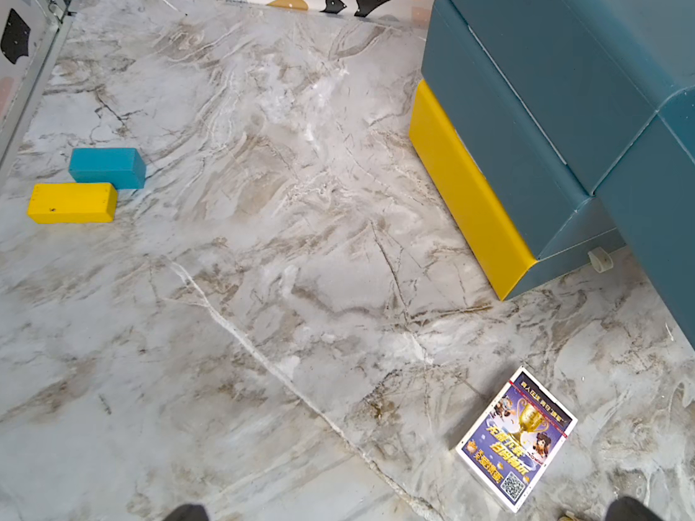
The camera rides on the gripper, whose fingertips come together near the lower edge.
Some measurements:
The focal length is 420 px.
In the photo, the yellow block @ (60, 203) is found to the left of the gripper.
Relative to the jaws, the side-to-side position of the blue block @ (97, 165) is 265 millimetres to the left.
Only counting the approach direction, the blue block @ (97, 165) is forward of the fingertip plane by 297 millimetres.
